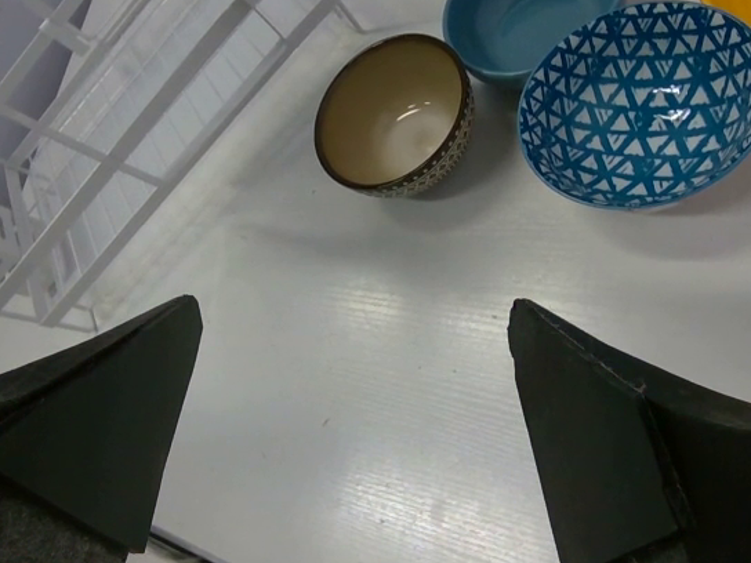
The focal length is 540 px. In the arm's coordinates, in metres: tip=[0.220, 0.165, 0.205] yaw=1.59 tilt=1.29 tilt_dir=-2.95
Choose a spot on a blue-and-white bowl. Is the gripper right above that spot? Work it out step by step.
Blue-and-white bowl: at (652, 101)
Spot straight below the gripper: (548, 384)
Gap right in the picture ≈ 0.081 m
Gap up in the picture ≈ 0.153 m
Picture right, in the arm's axes = (cos(yaw), sin(yaw)) = (cos(1.59), sin(1.59)) = (-0.019, 1.000)
Picture up, in the arm's axes = (-sin(yaw), cos(yaw)) = (-1.000, -0.019)
Move = gap right × picture right + gap up × picture up = 0.081 × (-0.019, 1.000) + 0.153 × (-1.000, -0.019) = (-0.155, 0.078) m
New position = tip + move = (0.220, 0.165) + (-0.155, 0.078) = (0.065, 0.243) m
Distance to move = √((-0.155)² + 0.078²) = 0.174 m
Lined up (within 0.02 m)? 0.174 ≥ 0.02, so no
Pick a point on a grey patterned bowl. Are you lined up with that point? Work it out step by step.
Grey patterned bowl: at (394, 119)
Spot straight below the gripper: (548, 384)
Gap right in the picture ≈ -0.086 m
Gap up in the picture ≈ 0.195 m
Picture right, in the arm's axes = (cos(yaw), sin(yaw)) = (cos(1.59), sin(1.59)) = (-0.019, 1.000)
Picture up, in the arm's axes = (-sin(yaw), cos(yaw)) = (-1.000, -0.019)
Move = gap right × picture right + gap up × picture up = -0.086 × (-0.019, 1.000) + 0.195 × (-1.000, -0.019) = (-0.193, -0.090) m
New position = tip + move = (0.220, 0.165) + (-0.193, -0.090) = (0.027, 0.075) m
Distance to move = √((-0.193)² + (-0.090)²) = 0.213 m
Lined up (within 0.02 m)? 0.213 ≥ 0.02, so no
